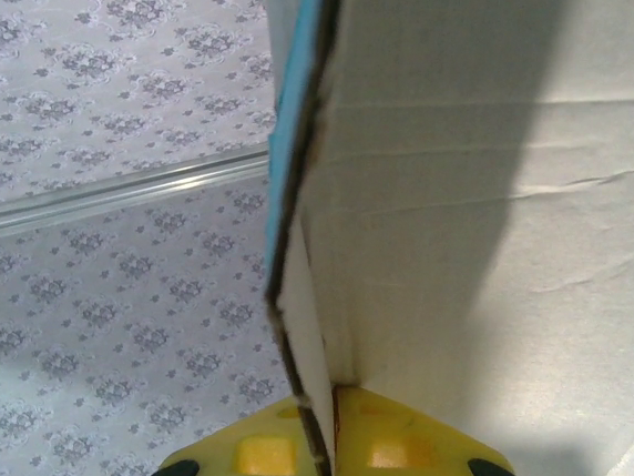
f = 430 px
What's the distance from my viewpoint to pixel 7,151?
Roughly 55.8cm.

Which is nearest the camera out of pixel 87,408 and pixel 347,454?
It's pixel 347,454.

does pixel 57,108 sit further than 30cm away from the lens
Yes.

